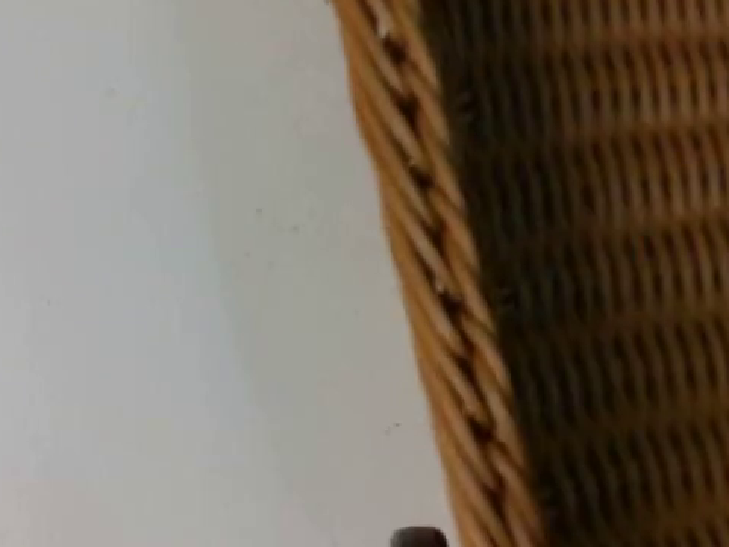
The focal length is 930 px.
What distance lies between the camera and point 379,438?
0.721ft

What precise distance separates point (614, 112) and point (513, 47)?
0.029m

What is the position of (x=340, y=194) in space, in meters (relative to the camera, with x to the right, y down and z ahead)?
(-0.006, -0.019, 0.227)

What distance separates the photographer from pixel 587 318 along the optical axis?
218 mm

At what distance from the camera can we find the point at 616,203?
0.731ft

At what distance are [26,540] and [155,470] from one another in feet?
0.103

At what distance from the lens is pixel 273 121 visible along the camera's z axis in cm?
23.0

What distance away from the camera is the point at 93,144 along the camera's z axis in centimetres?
22.8

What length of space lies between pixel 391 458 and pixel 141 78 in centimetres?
11.1

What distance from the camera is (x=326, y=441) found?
0.220 metres

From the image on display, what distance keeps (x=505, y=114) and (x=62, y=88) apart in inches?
4.21

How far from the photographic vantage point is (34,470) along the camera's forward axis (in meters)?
0.211

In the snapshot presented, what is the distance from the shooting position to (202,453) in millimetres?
216

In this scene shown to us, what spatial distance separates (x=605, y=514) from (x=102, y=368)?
0.121 metres

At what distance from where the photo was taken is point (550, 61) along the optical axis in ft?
0.741

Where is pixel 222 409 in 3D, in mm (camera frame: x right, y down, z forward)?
(-34, 32, 219)

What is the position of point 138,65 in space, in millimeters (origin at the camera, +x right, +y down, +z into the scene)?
(-55, -51, 234)

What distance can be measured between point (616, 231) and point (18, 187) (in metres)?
0.142
